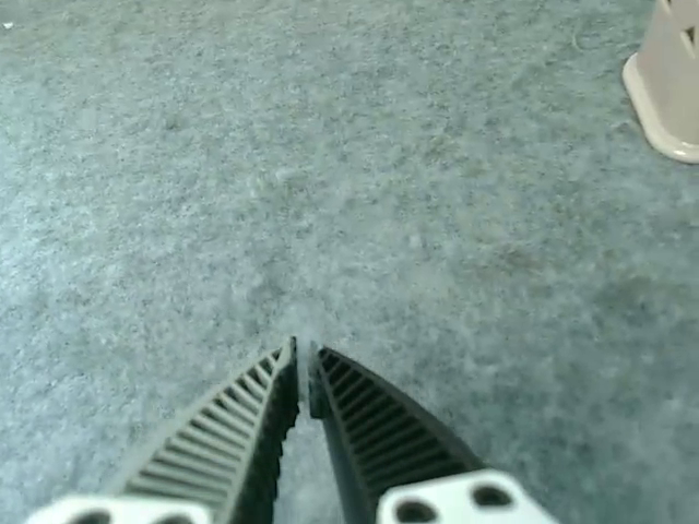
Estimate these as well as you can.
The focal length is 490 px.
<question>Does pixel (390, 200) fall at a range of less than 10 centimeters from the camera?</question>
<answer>nope</answer>
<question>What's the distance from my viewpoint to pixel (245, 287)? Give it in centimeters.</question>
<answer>20.0 centimeters</answer>
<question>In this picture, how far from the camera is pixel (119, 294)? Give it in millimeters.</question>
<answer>213 millimeters</answer>
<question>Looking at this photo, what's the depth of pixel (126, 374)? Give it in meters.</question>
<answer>0.194 meters</answer>
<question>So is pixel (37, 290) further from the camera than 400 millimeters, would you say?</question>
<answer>nope</answer>
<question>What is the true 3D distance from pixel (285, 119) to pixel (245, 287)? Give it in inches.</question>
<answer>3.5 inches</answer>
